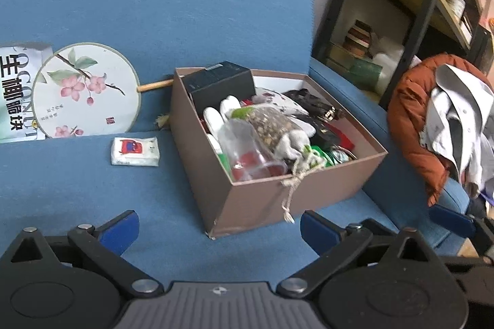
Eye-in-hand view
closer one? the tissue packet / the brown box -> The brown box
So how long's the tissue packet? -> 0.078 m
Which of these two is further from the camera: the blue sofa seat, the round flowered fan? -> The round flowered fan
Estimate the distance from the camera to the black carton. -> 0.352 m
